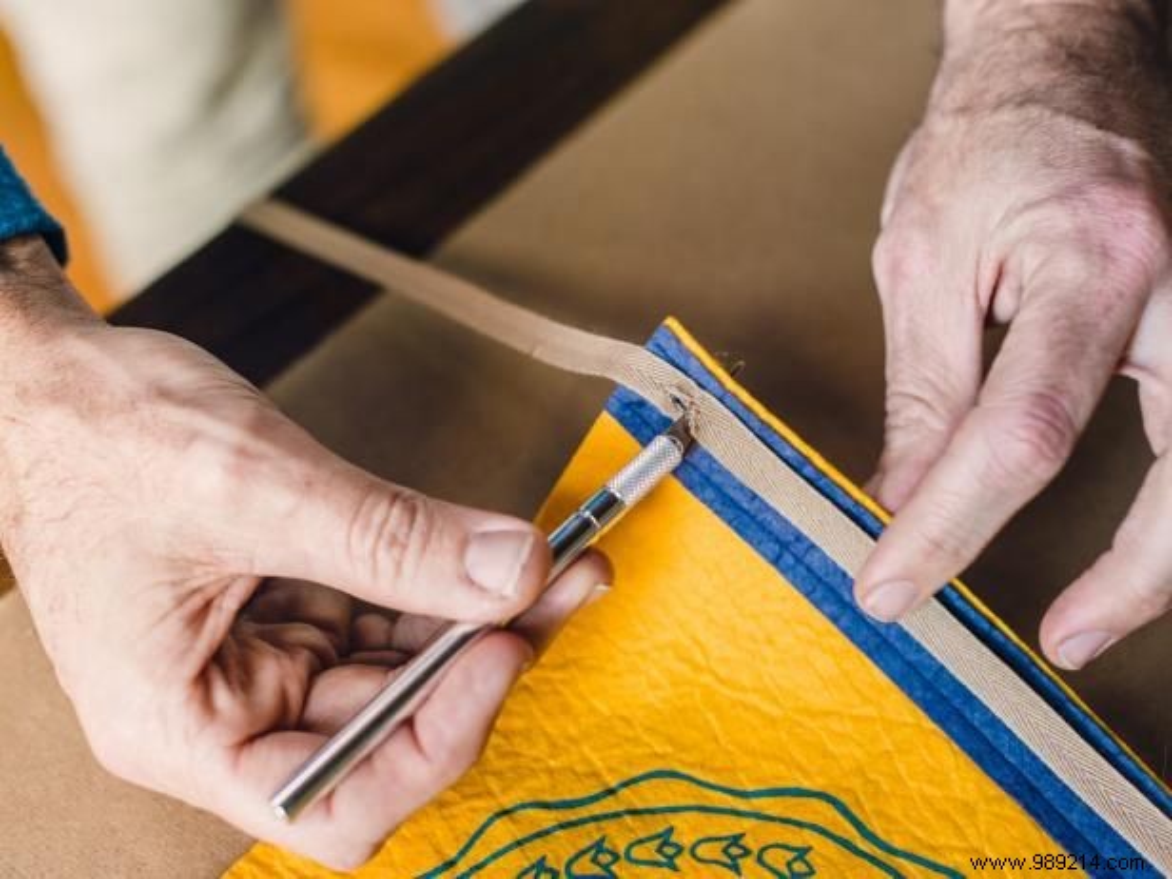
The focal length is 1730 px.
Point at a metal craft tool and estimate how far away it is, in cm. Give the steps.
Position in the image: (472, 632)
Edge pixels: (274, 811), (685, 430)
Apparent size = √((685 - 274)² + (811 - 430)²) = 560 px
Real size ≈ 12.5 cm
Depth = focal length · real size / apparent size = 1730 · 12.5 / 560 = 38.6 cm
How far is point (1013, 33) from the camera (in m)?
0.505
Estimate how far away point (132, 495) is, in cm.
40.3
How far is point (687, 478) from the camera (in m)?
0.425
